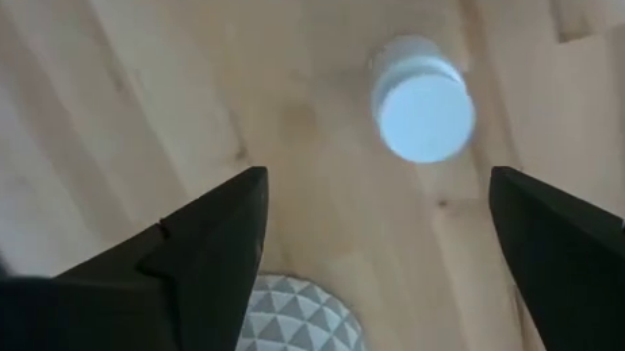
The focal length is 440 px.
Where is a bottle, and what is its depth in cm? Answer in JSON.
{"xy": [425, 115], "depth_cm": 17.6}
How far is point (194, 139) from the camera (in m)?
0.263
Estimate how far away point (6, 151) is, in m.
0.268
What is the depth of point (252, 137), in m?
0.264
